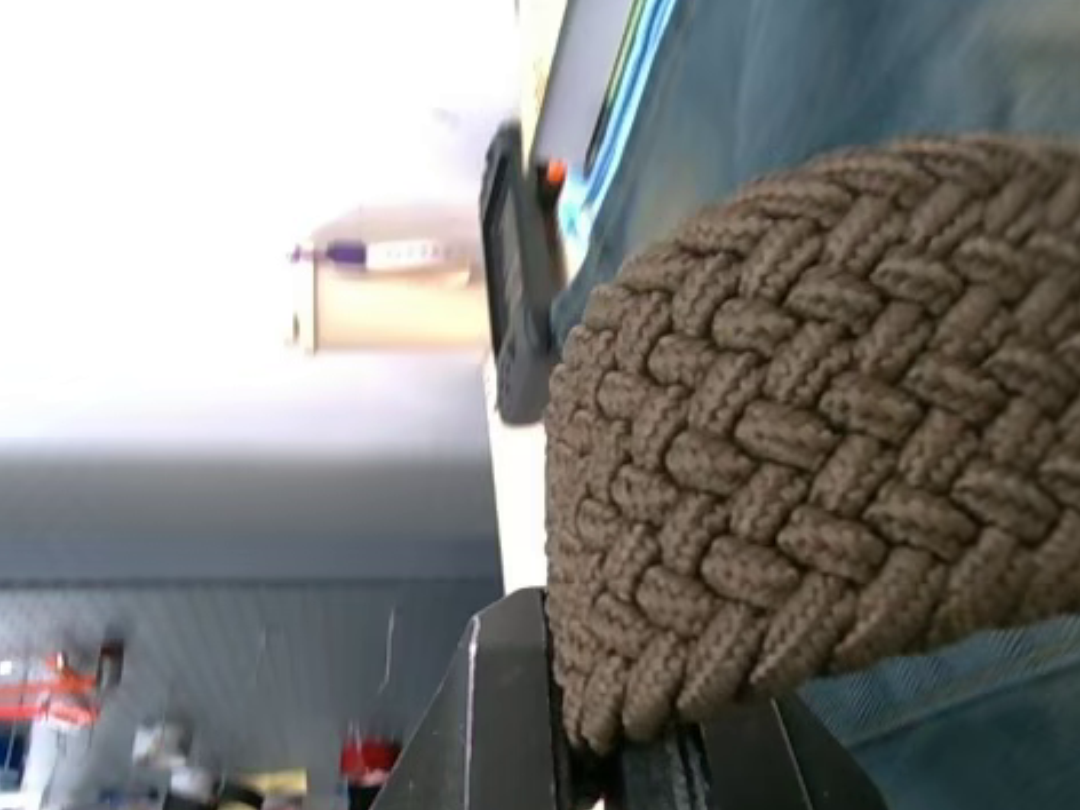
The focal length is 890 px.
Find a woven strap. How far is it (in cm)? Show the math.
Position in the image: (932, 392)
Edge pixels: (842, 156), (971, 631)
Size in pixels = sqrt((971 - 842)^2 + (631 - 156)^2) = 492 px
Real size ≈ 3.5 cm
Distance = focal length * real size / size in pixels = 890 * 3.5 / 492 = 6.3 cm
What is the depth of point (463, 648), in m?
0.076
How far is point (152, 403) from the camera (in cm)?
89.7
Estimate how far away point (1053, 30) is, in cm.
17.8
